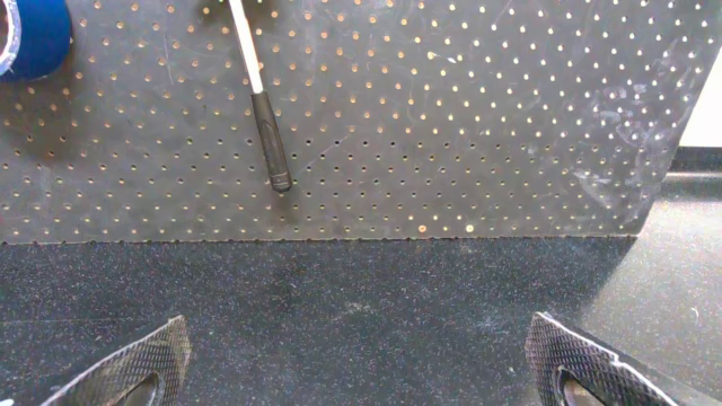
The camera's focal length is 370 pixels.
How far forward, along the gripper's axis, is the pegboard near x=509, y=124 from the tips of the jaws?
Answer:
10.8 in
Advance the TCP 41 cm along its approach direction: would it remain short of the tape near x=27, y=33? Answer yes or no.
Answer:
no
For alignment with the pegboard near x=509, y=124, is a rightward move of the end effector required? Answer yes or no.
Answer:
yes
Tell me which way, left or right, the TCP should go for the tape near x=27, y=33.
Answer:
left
